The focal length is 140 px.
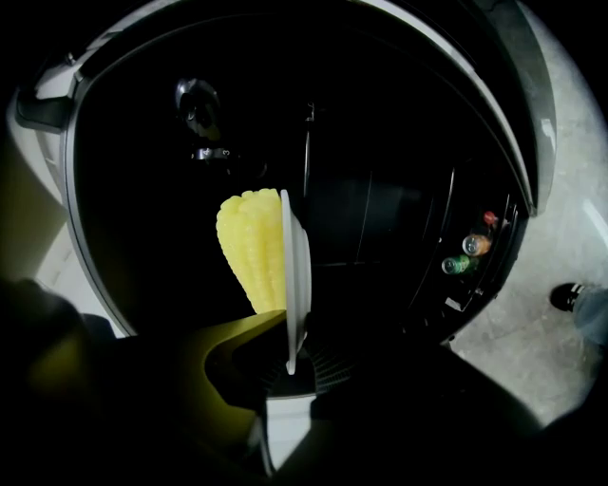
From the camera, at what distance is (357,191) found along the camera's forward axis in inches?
13.72

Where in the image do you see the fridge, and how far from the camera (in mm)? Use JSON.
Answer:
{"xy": [380, 219], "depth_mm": 387}

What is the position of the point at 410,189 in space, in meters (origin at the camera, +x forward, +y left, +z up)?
(0.353, -0.314, 0.157)

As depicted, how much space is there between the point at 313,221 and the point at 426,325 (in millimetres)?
362

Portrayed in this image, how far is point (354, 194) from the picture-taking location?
35.1 centimetres

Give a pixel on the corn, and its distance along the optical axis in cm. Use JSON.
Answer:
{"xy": [250, 250], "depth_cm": 9.9}

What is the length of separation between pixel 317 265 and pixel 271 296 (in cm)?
32.0

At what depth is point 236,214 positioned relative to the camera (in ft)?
0.325

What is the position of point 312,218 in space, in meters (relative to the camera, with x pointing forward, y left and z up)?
(0.366, -0.020, 0.061)

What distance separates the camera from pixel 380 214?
38.1 cm

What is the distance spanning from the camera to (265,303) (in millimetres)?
109

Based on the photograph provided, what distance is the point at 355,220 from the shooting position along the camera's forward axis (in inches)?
14.98

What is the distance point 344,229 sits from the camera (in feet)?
1.270

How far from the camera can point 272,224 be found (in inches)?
3.90

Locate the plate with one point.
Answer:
(296, 276)
